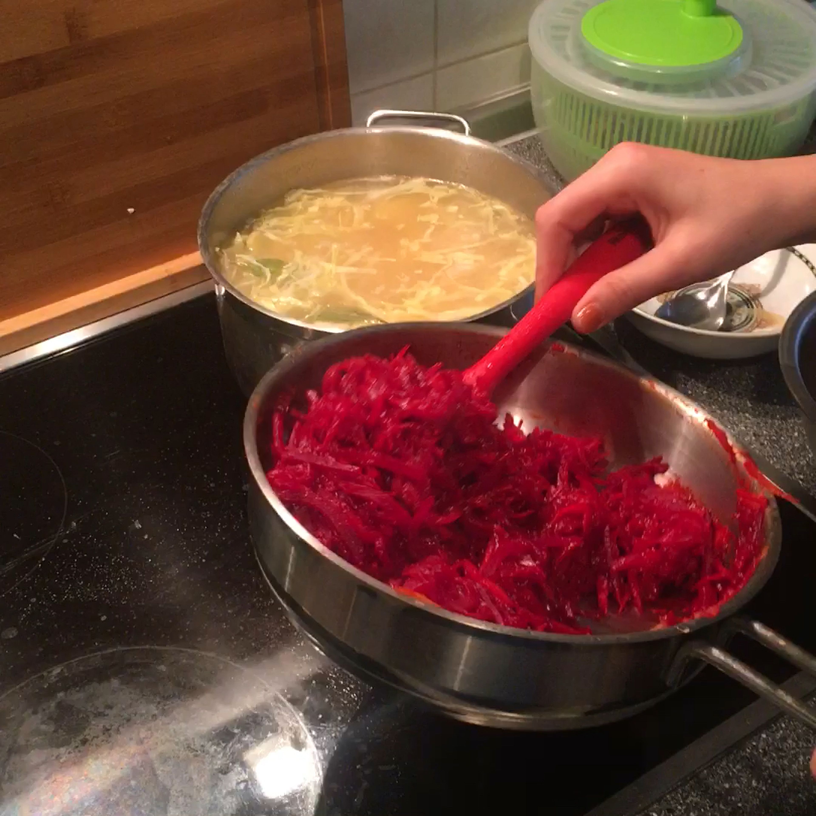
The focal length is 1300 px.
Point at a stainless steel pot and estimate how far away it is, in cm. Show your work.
Pixel: (335, 165)
Edges: (215, 282), (472, 138)
Size in the image = √((472 - 215)² + (282 - 138)²) = 295 px
Real size ≈ 19.9 cm
Distance from the camera = focal length · real size / size in the image = 1300 · 19.9 / 295 = 87.7 cm
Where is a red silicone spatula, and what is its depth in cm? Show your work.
Pixel: (560, 301)
Edges: (472, 386), (643, 221)
Size in the image = √((643 - 472)² + (386 - 221)²) = 238 px
Real size ≈ 13.1 cm
Distance from the camera = focal length · real size / size in the image = 1300 · 13.1 / 238 = 71.6 cm
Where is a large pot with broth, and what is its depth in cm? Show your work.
Pixel: (367, 236)
Edges: (210, 272), (551, 192)
Size in the image = √((551 - 210)² + (272 - 192)²) = 350 px
Real size ≈ 23.6 cm
Distance from the camera = focal length · real size / size in the image = 1300 · 23.6 / 350 = 87.7 cm
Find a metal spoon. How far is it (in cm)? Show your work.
Pixel: (698, 304)
Edges: (661, 319), (727, 294)
Size in the image = √((727 - 661)² + (319 - 294)²) = 71 px
Real size ≈ 4.7 cm
Distance from the camera = focal length · real size / size in the image = 1300 · 4.7 / 71 = 86.1 cm
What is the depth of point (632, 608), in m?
0.69
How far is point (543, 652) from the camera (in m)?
0.60
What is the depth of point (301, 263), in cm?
86.3
